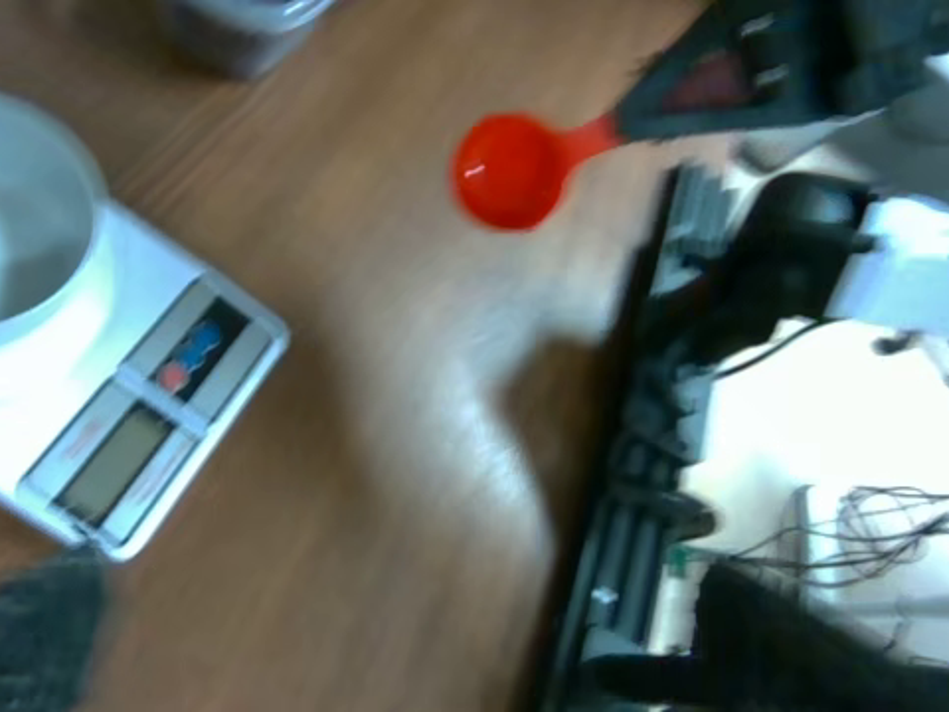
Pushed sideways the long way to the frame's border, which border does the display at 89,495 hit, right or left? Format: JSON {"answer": "right"}
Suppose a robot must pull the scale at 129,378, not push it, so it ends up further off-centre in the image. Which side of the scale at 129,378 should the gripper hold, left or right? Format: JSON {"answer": "left"}
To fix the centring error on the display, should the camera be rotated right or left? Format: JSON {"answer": "left"}
